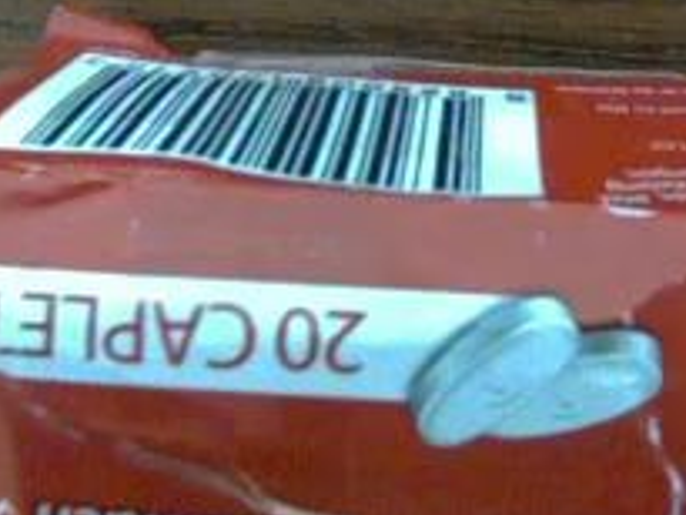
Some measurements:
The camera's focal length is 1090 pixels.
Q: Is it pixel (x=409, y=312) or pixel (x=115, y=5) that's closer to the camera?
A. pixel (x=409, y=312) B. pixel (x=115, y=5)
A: A
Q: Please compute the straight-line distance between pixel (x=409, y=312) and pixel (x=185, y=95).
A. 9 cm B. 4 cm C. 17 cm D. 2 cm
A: D
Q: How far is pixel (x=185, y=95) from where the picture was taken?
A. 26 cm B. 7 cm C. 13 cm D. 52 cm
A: B
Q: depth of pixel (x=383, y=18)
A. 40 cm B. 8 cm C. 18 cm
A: B
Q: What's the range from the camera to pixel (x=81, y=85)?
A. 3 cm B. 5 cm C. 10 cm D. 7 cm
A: D
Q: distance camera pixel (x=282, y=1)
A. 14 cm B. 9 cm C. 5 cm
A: B
